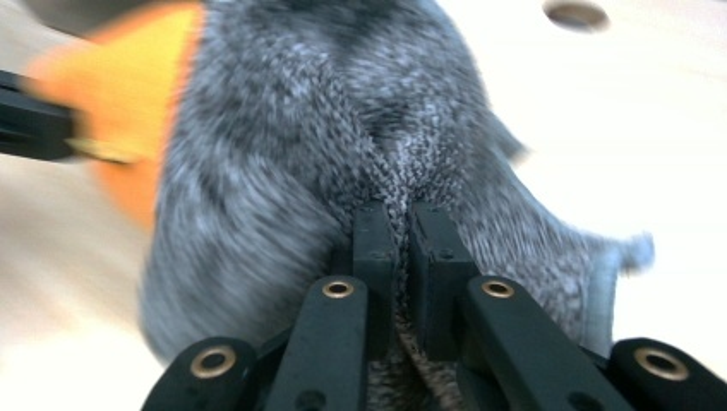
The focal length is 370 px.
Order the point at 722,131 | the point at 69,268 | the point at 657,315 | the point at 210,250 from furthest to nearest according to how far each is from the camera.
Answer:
the point at 722,131, the point at 69,268, the point at 657,315, the point at 210,250

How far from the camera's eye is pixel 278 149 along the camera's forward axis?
0.301ft

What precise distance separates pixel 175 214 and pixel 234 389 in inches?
2.06

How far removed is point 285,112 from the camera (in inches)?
3.59

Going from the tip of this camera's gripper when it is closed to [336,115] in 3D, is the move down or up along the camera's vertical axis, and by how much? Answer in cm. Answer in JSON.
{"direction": "up", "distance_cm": 2.8}

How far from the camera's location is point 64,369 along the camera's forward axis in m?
0.160

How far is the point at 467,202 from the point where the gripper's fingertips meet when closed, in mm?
32

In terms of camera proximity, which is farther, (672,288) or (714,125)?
(714,125)

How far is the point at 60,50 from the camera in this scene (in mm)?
303

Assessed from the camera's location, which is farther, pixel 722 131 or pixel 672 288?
pixel 722 131

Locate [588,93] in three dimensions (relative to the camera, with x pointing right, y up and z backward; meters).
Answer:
(0.155, 0.077, -0.253)

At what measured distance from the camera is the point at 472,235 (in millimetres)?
128

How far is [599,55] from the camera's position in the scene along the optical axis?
278 millimetres

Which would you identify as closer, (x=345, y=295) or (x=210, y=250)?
(x=345, y=295)

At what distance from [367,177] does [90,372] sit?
0.508 feet

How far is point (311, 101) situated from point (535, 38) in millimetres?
273

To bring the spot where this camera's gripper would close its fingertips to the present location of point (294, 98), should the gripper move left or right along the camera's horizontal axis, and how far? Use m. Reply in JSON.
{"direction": "left", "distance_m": 0.026}

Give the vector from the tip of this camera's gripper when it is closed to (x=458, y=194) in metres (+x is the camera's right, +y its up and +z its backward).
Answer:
(0.022, 0.010, -0.009)

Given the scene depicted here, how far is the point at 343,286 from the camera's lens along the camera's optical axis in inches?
2.76

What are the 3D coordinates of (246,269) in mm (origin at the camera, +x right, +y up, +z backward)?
(-27, -15, -87)

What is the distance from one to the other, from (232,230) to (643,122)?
0.863 feet

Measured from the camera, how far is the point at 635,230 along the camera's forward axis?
19.0cm

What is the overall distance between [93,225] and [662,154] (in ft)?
1.077

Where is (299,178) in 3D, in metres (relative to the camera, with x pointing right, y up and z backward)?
(-0.016, 0.006, -0.093)

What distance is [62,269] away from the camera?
0.614 feet

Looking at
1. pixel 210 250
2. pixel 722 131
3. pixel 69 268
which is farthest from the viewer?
pixel 722 131

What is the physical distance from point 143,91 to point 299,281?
0.074 metres
